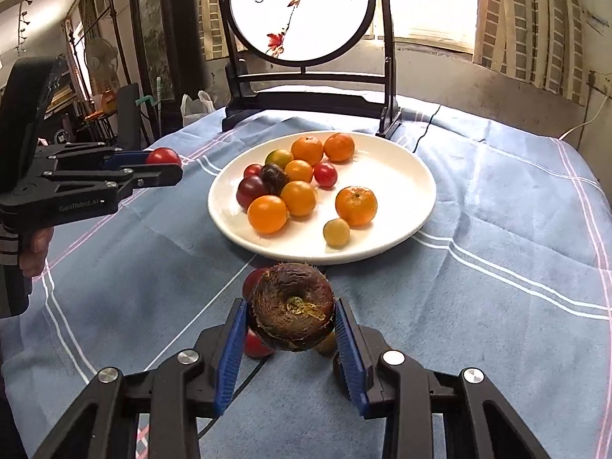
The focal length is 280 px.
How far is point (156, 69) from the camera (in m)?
1.425
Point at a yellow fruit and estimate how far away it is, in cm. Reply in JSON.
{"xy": [335, 233], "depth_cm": 24.3}
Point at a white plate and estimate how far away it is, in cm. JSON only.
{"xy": [400, 180], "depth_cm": 31.4}
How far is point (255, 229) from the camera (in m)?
0.273
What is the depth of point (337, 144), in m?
0.353
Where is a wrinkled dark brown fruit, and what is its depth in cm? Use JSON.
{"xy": [291, 313], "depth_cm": 11.5}
